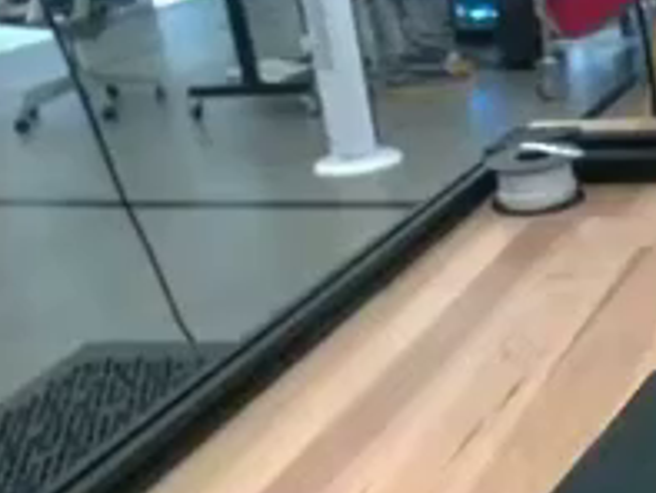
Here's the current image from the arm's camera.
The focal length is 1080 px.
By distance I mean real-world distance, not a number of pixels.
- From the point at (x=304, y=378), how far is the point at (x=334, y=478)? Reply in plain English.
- Straight line: 107 millimetres.
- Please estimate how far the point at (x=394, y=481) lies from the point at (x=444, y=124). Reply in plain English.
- Estimated: 3782 millimetres.
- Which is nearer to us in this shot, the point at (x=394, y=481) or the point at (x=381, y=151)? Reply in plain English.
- Closer: the point at (x=394, y=481)
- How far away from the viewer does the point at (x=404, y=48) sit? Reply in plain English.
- About 4852 millimetres from the camera.
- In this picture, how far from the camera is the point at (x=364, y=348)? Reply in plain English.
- I'd say 591 millimetres.
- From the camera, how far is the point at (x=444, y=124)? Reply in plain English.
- It's 4170 millimetres away.
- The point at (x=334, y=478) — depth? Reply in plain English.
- Depth: 469 millimetres.
